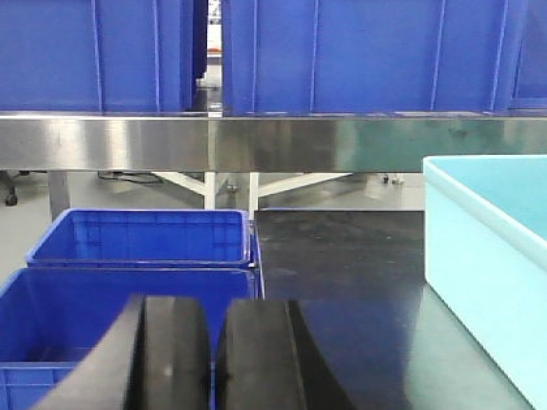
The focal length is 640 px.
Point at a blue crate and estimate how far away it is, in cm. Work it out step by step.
Pixel: (340, 38)
Opposite edges: (223, 39), (521, 35)
Span in pixels = sqrt((521 - 223)^2 + (39 - 35)^2) = 298 px
True span ≈ 32.0 cm
Distance from the camera = focal length * true span / span in pixels = 640 * 32.0 / 298 = 68.7 cm
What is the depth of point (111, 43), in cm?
70.3
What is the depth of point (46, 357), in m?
1.185
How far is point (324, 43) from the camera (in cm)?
70.8
